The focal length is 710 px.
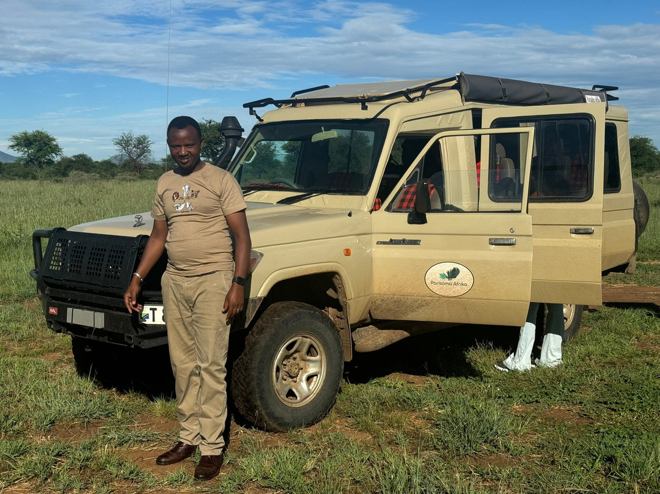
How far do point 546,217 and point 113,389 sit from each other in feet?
11.9

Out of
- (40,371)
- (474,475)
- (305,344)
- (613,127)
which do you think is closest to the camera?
(474,475)

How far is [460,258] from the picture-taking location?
488cm

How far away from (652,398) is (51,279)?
166 inches

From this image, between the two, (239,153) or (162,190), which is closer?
(162,190)

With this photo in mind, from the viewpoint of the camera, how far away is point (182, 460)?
4.05 metres

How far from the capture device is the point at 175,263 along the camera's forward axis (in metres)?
3.80

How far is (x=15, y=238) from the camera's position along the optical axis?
12203 mm

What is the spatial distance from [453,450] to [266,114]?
3292mm

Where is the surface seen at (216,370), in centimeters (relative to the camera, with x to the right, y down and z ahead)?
(-61, 67, 384)

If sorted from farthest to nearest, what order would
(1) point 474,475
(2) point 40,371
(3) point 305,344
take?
1. (2) point 40,371
2. (3) point 305,344
3. (1) point 474,475

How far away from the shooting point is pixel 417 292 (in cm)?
493

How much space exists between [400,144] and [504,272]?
1309mm

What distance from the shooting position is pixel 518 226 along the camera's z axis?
4.80 metres

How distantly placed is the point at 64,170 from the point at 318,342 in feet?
170

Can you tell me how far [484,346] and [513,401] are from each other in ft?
5.10

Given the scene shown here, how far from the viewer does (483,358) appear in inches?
247

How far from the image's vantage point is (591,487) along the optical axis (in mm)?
3678

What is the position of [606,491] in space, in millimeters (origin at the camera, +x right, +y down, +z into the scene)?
(1397, 1233, 3580)

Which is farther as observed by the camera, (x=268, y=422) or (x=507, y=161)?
(x=507, y=161)

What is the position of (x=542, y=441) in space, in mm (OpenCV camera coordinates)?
(1297, 1188, 4328)

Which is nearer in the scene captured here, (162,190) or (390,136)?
(162,190)

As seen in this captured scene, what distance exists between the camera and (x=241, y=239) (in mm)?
3725
